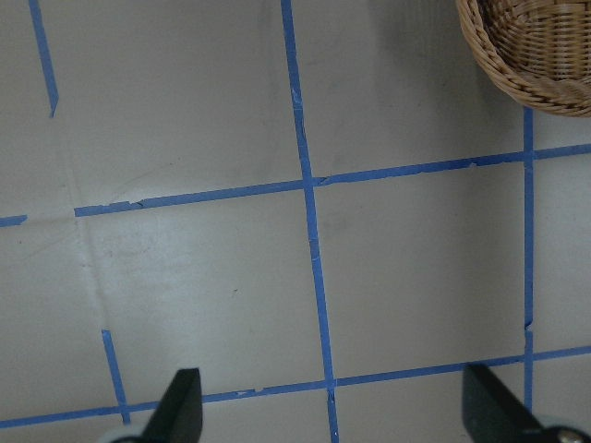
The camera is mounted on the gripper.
depth of the spot at <320, 269>
Reply in plain English. I'd say 0.476 meters.
camera to the spot at <255, 77> distance pls
Reply in plain English. Its depth is about 0.430 meters.
Please tell me the depth of the spot at <368, 428> as seen from the camera. Reply in plain English. The depth is 0.522 meters.
